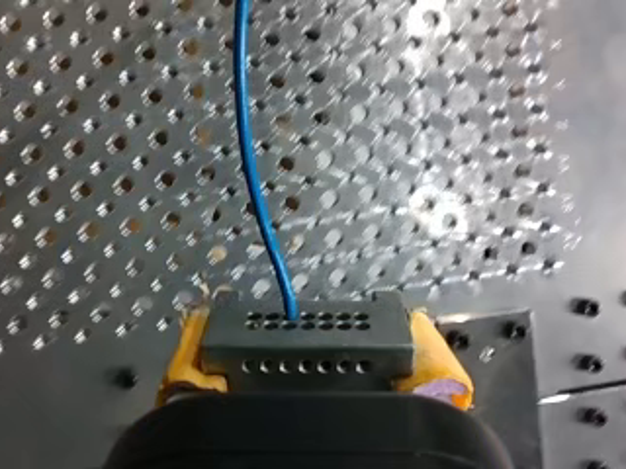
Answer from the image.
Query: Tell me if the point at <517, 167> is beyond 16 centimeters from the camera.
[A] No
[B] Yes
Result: B
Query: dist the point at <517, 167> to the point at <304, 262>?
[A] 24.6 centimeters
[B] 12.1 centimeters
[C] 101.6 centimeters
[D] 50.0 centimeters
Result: B
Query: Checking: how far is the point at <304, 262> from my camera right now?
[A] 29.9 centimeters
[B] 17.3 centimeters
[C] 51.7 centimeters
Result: A
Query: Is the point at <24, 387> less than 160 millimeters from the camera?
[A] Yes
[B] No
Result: B
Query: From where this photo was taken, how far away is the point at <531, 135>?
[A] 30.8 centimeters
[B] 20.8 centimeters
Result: A
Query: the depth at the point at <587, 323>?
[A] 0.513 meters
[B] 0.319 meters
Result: B
